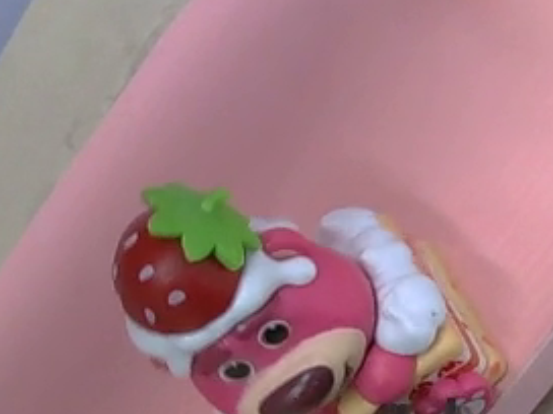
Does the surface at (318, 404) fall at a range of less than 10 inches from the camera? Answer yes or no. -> Yes
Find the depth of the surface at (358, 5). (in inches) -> It's roughly 8.9 inches from the lens.
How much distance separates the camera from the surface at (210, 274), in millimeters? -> That's 121 millimeters.
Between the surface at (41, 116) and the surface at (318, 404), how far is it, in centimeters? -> I'd say 27.5 centimeters.
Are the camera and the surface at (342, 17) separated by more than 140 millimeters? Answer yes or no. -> Yes
